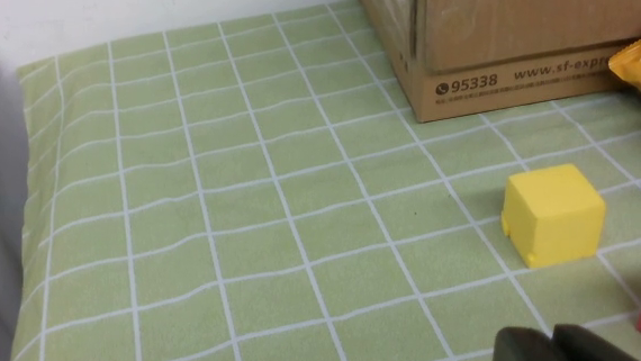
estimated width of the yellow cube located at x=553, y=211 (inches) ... 2.2
